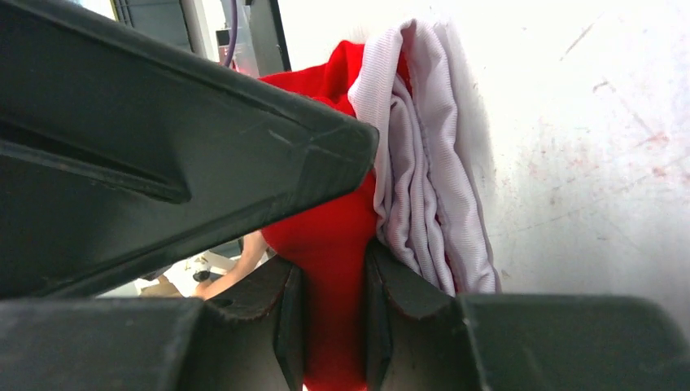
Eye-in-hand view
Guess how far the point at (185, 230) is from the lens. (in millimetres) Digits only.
66
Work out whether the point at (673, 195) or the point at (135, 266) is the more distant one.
point at (135, 266)
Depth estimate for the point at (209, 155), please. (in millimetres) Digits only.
64
